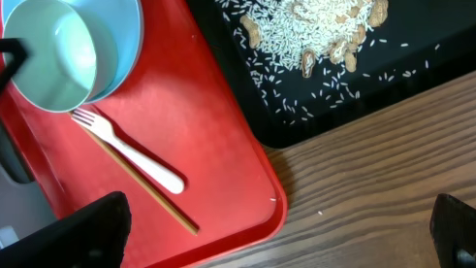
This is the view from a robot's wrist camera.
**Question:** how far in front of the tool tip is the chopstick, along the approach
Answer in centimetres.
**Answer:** about 23.3 centimeters

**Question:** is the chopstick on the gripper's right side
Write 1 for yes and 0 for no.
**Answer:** 0

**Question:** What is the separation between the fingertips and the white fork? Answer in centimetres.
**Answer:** about 36.2 centimeters

